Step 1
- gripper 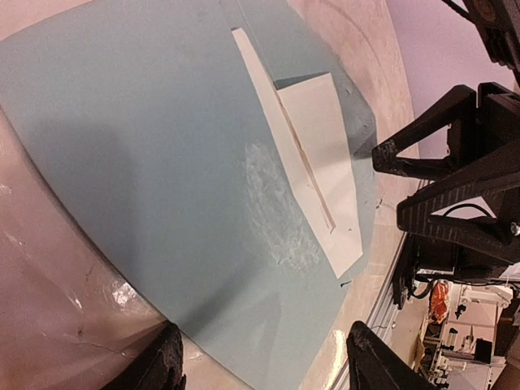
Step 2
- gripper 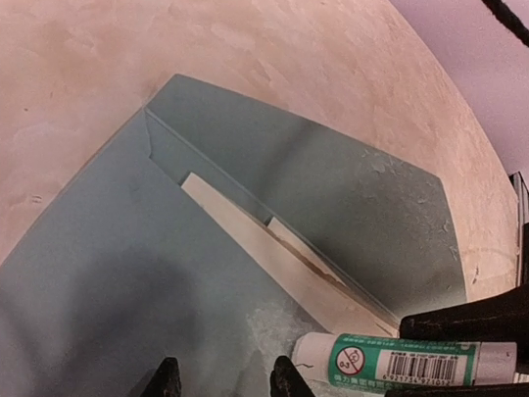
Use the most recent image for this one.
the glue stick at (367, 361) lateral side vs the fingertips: right
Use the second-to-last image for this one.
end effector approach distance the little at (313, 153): 4 inches
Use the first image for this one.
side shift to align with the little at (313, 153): 1 inch to the right
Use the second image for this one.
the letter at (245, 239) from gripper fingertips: 2 inches
